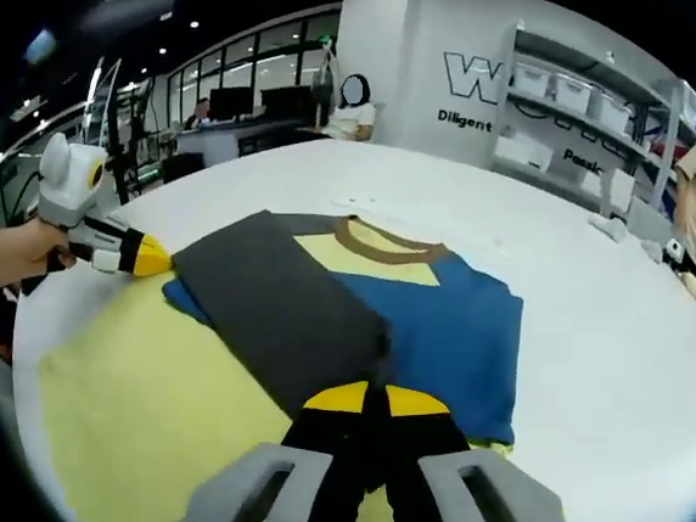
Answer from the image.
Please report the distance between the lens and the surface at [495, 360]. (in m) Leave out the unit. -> 0.15
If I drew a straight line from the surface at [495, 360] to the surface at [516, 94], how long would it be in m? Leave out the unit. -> 1.91
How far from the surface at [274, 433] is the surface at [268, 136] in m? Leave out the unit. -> 2.31
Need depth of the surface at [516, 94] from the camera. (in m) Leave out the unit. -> 1.20
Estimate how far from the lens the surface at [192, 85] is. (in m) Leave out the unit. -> 3.88
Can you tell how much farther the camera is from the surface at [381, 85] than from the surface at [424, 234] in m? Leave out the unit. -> 1.62
